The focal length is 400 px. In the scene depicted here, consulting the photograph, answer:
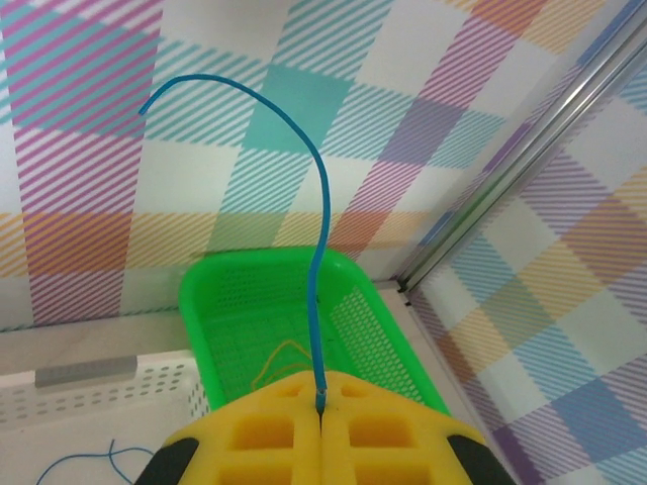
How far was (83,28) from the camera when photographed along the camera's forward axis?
9.93 inches

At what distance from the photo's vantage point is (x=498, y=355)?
0.65 m

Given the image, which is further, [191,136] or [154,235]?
[154,235]

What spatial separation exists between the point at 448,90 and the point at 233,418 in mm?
445

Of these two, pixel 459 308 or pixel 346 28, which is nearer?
pixel 346 28

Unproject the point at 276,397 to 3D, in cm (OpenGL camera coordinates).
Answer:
(-0.8, -3.0, -7.8)

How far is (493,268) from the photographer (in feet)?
2.15

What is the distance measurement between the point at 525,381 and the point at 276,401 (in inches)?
26.06

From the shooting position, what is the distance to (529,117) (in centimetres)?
54.0

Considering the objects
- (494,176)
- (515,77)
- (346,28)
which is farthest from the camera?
(494,176)

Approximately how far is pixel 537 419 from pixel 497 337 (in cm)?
13.1

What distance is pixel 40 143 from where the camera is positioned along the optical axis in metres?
0.30

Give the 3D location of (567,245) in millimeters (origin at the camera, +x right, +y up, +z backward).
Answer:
(355, -2, -559)

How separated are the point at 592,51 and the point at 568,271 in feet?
0.94

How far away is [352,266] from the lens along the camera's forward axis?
0.57m

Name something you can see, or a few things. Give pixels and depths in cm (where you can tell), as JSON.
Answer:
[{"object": "blue cable", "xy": [321, 253]}, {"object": "frame post", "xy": [526, 172], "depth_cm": 58.6}, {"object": "wall", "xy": [303, 101], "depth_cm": 36.7}, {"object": "green basket", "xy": [374, 333], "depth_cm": 54.2}]

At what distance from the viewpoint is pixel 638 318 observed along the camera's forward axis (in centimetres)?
49.6

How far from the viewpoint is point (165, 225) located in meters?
0.42
